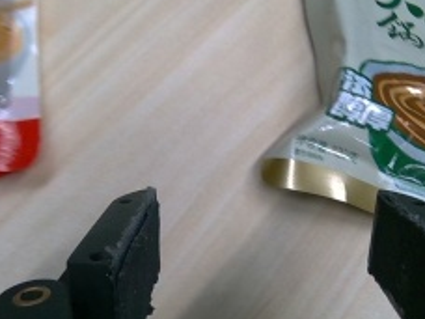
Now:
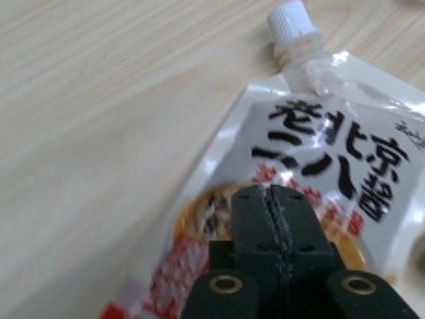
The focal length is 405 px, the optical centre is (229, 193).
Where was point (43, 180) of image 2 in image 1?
out of view
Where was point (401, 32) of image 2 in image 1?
out of view
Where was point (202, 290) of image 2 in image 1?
on the gripper
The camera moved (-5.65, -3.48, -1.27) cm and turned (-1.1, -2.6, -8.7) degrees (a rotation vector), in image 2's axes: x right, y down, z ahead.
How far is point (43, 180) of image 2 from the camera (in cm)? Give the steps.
In image 1: out of view, so can't triangulate
Estimated depth ≈ 15.9 cm
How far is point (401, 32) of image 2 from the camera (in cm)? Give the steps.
In image 1: out of view, so can't triangulate
Estimated depth ≈ 20.6 cm
